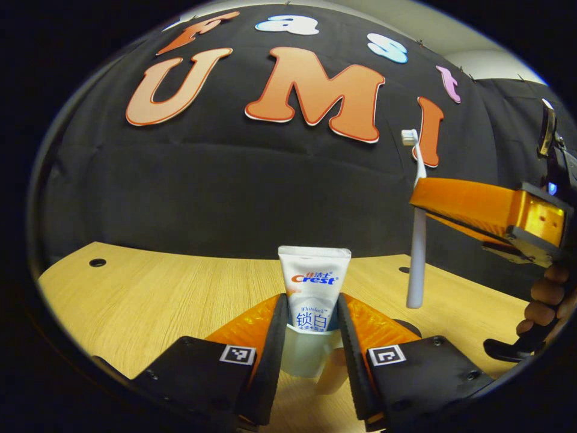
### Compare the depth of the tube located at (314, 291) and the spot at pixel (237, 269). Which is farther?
spot at pixel (237, 269)

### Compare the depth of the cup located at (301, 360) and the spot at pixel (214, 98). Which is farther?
spot at pixel (214, 98)

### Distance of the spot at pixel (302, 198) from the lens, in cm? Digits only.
50.2

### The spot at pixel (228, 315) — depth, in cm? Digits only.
25.7

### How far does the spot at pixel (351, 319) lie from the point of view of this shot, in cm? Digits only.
10.1

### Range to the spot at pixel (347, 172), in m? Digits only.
0.507

